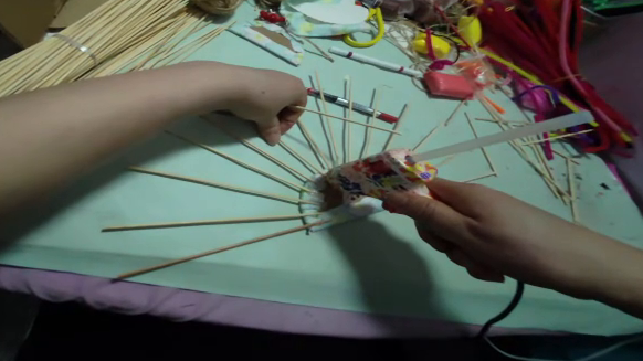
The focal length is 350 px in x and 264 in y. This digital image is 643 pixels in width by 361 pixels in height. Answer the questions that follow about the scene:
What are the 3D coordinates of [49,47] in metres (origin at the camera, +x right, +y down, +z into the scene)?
(-0.234, -0.147, 0.233)

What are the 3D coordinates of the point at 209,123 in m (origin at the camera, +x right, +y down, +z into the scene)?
(-0.105, -0.069, 0.311)

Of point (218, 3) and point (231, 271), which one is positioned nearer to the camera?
point (231, 271)

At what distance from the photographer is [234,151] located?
32.1cm

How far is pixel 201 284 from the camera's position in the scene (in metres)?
0.281

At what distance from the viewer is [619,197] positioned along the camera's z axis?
1.846 feet

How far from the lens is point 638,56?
56.0 cm

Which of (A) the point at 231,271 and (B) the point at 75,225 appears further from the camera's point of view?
(A) the point at 231,271

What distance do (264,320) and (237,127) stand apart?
206 mm

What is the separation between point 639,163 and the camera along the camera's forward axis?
1.855 ft

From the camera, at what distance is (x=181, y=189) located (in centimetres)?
28.6

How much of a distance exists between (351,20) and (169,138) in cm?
34.7

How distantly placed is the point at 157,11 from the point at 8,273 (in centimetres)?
34.5

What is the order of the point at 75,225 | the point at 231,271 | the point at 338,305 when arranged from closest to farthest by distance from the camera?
1. the point at 75,225
2. the point at 231,271
3. the point at 338,305

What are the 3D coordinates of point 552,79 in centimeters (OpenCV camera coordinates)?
(32.2, -19.7, 56.0)

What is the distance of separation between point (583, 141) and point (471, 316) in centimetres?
37.8

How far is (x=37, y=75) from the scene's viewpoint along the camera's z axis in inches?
8.83

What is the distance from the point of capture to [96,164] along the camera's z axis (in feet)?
0.559

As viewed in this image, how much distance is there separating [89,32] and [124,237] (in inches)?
9.79

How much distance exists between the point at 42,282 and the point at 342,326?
9.05 inches

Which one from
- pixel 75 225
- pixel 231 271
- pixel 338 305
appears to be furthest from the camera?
pixel 338 305

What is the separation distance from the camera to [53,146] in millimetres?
144
